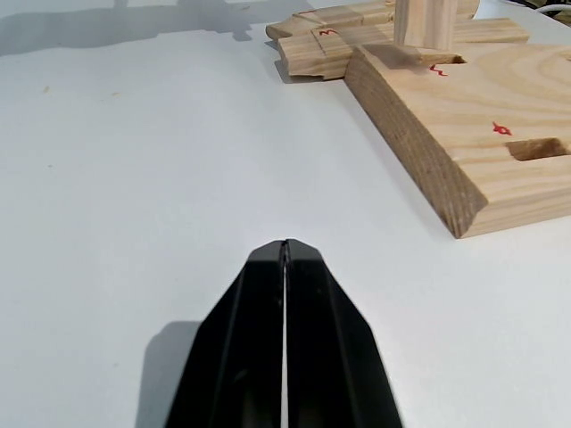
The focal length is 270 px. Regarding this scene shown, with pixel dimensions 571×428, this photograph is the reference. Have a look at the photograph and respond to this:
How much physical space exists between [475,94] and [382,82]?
0.051 metres

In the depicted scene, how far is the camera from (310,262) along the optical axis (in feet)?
0.263

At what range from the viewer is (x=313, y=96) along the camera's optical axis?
0.184 metres

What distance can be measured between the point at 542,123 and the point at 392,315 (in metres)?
0.134

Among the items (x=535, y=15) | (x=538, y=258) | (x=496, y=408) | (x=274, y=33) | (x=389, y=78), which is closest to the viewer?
(x=496, y=408)

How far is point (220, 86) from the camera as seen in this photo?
0.184 metres

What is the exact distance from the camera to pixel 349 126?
0.167 m

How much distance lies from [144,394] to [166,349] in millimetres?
13

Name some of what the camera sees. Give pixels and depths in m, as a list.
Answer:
- board (463,116): 0.139 m

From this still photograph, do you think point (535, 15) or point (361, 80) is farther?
point (535, 15)

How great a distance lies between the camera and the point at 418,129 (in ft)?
0.447

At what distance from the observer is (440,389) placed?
0.088 metres

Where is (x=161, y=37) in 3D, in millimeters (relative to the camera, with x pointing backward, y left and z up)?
(-223, 101, 159)

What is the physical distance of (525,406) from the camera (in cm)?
8.5

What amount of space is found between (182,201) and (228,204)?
2.2cm

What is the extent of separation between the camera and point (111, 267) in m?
0.109

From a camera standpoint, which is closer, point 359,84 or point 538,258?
point 538,258

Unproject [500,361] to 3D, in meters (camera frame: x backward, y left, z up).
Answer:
(-0.093, -0.074, -0.045)
